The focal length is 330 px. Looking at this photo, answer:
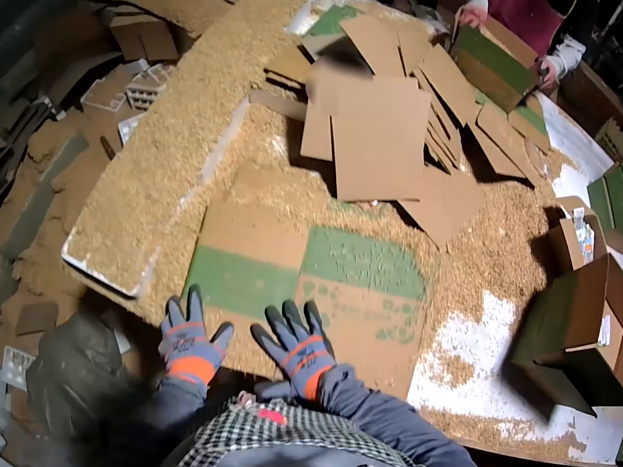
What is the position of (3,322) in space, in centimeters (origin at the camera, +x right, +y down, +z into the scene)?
(-139.0, 39.9, 93.7)

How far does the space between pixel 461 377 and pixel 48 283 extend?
5.244ft

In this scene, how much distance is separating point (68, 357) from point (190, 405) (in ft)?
3.07

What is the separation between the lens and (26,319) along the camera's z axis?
1000mm

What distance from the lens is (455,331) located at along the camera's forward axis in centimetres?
60.1

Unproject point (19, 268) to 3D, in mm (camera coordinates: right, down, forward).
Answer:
(-1344, 145, 1045)

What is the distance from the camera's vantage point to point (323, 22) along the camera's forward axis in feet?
2.38

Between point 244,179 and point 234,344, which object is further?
point 244,179

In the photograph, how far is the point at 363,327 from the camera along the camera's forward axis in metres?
0.54

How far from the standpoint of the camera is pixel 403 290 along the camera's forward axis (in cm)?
56.5

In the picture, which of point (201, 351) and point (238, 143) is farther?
point (238, 143)

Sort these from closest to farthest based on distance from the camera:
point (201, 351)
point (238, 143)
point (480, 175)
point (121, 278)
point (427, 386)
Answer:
point (201, 351) → point (121, 278) → point (427, 386) → point (238, 143) → point (480, 175)

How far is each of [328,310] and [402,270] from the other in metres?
0.15

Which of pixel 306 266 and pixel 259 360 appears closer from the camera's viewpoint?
pixel 259 360

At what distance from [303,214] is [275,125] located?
234 millimetres

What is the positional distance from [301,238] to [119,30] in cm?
158.6

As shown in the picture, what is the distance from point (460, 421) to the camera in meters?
0.54

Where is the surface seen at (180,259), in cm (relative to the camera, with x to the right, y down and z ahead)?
(-22.4, 4.4, 52.5)

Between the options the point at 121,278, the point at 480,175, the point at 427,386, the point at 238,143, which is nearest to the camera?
the point at 121,278

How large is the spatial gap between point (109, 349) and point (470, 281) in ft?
3.94

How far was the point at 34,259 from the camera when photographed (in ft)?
3.60

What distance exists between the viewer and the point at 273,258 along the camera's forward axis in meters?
0.55

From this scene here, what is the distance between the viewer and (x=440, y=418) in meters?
0.53
